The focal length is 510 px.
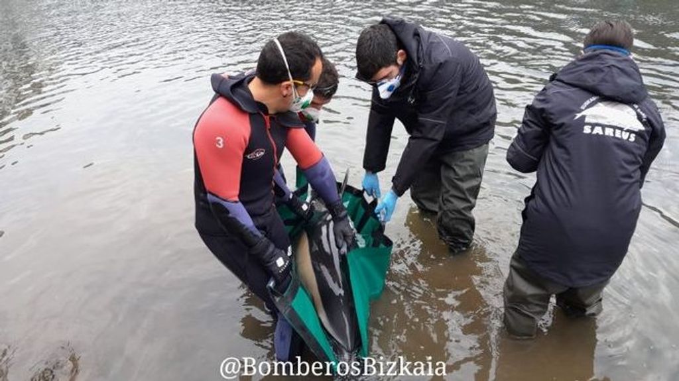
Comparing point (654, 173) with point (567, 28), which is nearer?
point (654, 173)

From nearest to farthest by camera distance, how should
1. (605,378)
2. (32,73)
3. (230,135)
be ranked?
(230,135) < (605,378) < (32,73)

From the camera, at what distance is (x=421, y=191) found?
510 cm

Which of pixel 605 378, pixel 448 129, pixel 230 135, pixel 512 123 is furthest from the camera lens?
pixel 512 123

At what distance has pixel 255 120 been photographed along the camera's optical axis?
2781 mm

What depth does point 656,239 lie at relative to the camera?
464cm

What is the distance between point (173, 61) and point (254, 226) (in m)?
9.31

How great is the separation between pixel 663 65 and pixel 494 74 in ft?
9.67

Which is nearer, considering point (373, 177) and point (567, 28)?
point (373, 177)

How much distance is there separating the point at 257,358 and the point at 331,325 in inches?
31.2

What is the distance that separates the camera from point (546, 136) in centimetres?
312

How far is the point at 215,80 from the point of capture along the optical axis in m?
2.83

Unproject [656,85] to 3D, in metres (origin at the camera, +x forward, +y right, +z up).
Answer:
(8.05, 5.03, 1.67)

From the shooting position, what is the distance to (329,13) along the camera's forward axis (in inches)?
572

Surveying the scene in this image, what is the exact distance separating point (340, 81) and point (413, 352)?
6326 mm

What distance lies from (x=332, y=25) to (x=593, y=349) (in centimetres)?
1114

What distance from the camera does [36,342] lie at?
12.9 ft

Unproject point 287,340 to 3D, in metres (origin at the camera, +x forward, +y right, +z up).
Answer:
(3.41, -0.35, -1.01)

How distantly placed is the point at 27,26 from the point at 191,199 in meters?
14.4

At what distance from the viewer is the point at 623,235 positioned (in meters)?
2.97

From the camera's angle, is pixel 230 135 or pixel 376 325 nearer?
pixel 230 135

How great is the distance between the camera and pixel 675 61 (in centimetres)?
903

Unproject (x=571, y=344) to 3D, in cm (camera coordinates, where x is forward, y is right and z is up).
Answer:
(364, 166, -110)
